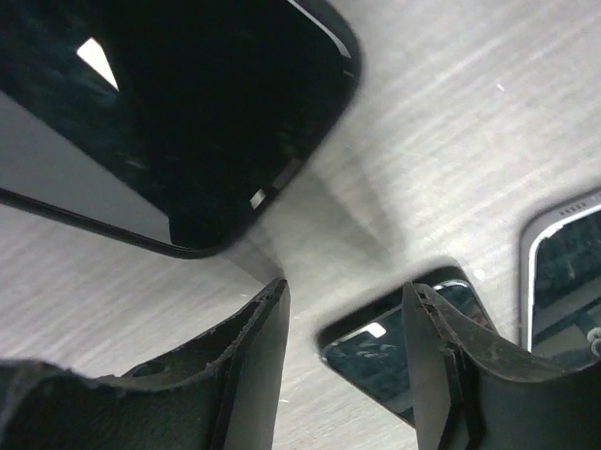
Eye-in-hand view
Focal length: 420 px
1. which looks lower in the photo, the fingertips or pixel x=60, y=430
pixel x=60, y=430
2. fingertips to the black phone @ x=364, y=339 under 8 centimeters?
yes
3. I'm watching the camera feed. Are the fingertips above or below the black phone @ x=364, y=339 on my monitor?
above
